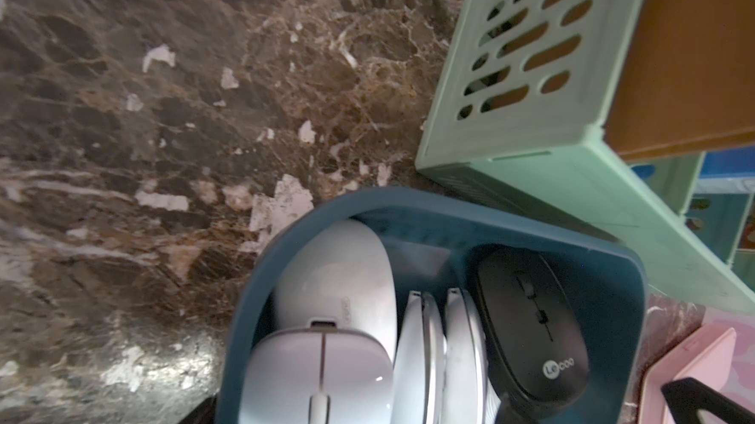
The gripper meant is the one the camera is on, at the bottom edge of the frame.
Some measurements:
In the left-right direction, the matte black plastic mouse at (536, 348) is displaced from the claw by 10cm right.
For the fingertips to be even with the matte black plastic mouse at (536, 348), the arm must advance 5cm.
Along the camera's viewing axis, the white plastic mouse at (318, 387) is 10cm out.
